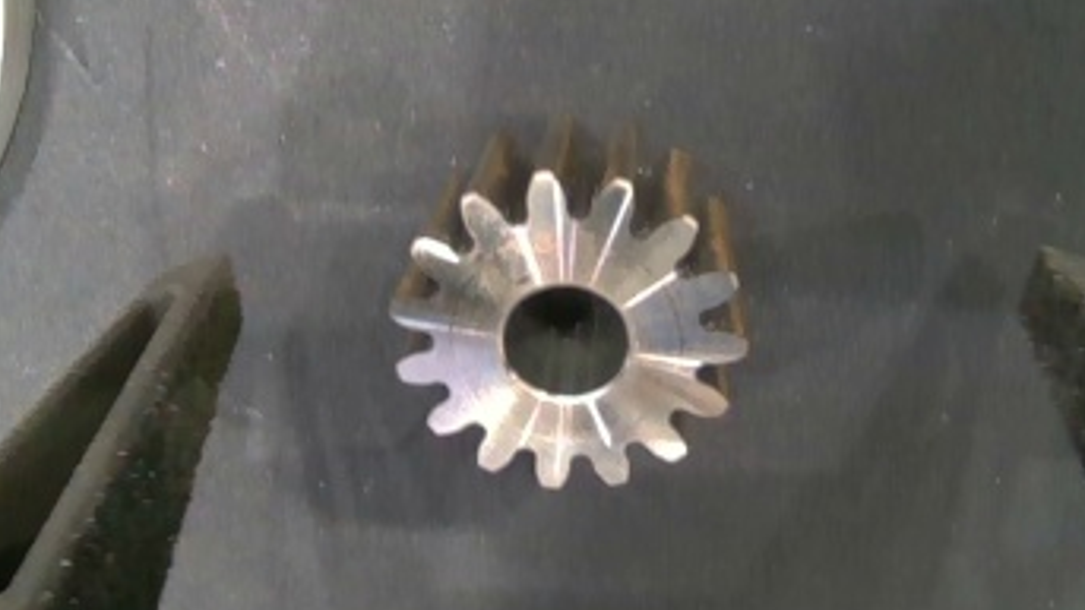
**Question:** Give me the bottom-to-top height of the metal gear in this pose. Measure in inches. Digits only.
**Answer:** 1.2

